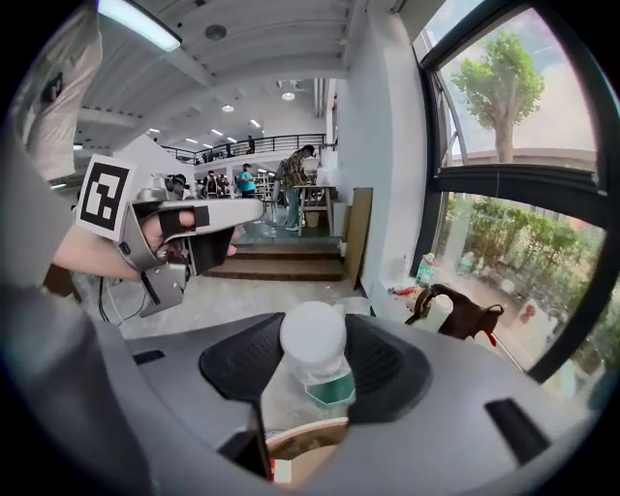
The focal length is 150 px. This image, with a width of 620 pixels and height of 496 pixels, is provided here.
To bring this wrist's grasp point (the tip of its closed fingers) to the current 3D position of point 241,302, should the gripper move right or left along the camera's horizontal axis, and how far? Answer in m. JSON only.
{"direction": "left", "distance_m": 0.673}

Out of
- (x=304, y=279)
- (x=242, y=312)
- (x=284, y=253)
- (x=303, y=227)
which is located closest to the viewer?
(x=242, y=312)

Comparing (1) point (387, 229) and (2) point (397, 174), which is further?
(1) point (387, 229)

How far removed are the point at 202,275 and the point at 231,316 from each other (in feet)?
2.982

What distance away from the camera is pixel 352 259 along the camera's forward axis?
155.5 cm

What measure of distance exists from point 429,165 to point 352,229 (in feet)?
3.432

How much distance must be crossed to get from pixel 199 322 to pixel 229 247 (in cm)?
131.8

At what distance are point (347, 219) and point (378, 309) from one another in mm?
1230

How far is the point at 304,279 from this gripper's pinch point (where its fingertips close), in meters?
1.496

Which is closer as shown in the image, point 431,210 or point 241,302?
point 431,210

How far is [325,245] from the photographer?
80.15 inches

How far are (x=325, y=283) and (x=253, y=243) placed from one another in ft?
4.099

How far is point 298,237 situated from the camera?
2231 millimetres

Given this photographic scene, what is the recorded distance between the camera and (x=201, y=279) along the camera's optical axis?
4.884ft

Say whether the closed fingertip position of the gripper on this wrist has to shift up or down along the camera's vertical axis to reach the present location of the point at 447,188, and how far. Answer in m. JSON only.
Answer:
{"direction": "up", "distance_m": 0.353}

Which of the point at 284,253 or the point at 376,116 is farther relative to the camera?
the point at 284,253

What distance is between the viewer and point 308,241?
212.4 cm

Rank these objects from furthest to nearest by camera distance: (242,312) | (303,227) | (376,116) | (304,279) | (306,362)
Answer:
(303,227)
(304,279)
(242,312)
(376,116)
(306,362)

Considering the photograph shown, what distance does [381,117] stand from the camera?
72.2 cm

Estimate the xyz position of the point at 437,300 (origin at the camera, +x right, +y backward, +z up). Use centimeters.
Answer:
(46.7, -44.7, -21.7)

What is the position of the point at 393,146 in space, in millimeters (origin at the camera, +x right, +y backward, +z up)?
(430, -665, 540)

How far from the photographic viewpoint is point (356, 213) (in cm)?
147.0

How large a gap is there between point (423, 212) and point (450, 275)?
46.6 cm

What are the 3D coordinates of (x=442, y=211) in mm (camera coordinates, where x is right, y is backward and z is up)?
(799, -745, 207)

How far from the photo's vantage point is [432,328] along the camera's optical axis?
1.498 feet

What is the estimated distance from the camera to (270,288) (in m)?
1.434

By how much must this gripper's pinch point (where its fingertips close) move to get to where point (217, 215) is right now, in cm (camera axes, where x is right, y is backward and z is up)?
(-8.7, -1.8, 8.1)
